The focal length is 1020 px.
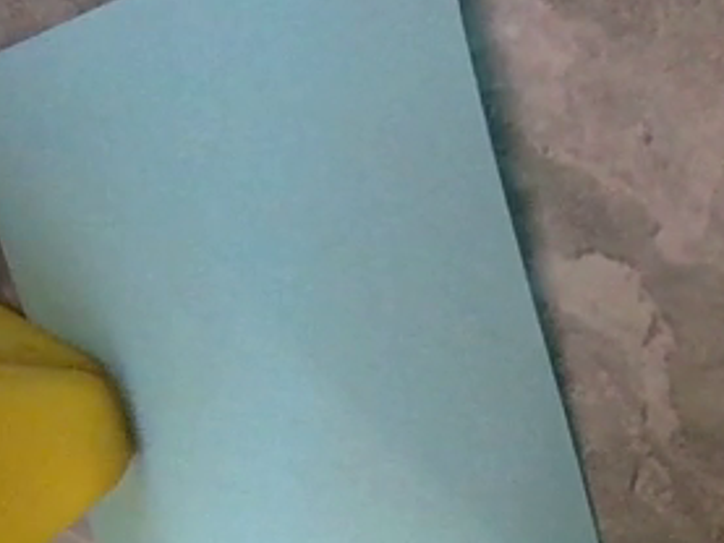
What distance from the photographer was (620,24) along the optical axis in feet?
0.25

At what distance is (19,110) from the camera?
0.466ft

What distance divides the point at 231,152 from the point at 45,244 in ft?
0.15

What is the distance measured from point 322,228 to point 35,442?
2.03 inches

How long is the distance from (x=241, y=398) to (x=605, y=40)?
0.07 m

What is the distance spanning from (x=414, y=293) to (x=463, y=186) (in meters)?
0.01

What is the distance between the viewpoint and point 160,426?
0.460 feet

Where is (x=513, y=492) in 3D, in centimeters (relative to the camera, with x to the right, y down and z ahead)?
(1.5, 2.2, 9.9)

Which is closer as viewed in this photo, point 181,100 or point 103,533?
point 181,100

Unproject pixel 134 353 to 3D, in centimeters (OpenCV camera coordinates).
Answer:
(-2.9, 1.1, 13.9)

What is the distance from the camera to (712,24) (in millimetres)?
71

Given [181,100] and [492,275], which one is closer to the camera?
[492,275]

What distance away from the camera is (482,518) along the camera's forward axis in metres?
0.10

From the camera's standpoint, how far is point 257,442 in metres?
0.12

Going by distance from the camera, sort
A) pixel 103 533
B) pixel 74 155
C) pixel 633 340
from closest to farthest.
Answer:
pixel 633 340, pixel 74 155, pixel 103 533

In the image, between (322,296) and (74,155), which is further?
(74,155)

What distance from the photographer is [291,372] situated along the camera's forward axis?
117 millimetres

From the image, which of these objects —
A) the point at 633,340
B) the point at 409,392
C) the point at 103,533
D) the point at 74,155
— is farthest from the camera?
the point at 103,533

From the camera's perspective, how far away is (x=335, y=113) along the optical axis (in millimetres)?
100

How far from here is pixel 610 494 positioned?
91 millimetres

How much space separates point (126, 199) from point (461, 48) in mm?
57

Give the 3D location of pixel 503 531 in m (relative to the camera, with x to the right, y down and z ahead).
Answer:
(0.014, 0.026, 0.101)
